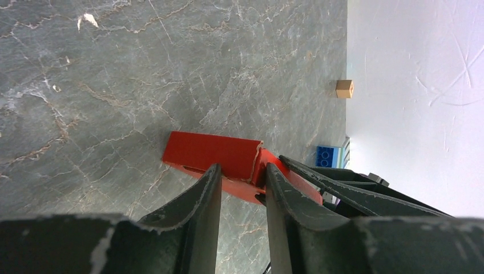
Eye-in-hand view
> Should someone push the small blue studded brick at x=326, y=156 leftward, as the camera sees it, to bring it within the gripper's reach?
yes
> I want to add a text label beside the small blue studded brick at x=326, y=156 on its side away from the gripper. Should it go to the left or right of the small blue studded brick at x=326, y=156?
right
